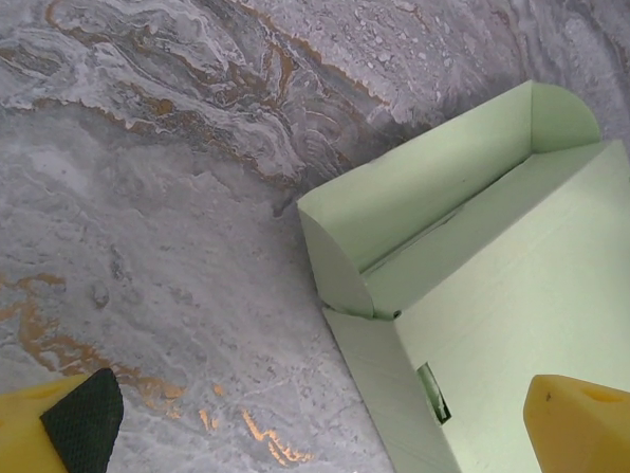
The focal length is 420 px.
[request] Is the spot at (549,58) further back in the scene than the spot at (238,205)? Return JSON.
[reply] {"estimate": true}
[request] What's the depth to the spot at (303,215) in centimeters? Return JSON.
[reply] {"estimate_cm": 14.0}
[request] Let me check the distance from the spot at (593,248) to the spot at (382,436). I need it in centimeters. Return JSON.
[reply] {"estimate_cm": 11.4}
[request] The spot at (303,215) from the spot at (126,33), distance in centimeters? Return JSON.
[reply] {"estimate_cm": 8.0}
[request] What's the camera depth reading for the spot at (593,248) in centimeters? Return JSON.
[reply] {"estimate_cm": 16.7}
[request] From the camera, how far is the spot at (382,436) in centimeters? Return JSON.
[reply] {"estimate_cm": 16.2}
